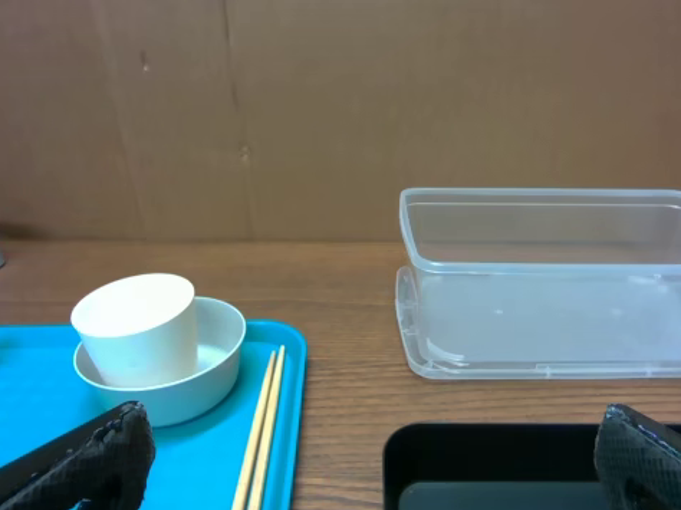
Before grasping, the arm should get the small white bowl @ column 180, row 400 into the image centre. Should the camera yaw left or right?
Left
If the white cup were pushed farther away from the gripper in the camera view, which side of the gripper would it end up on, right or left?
Left
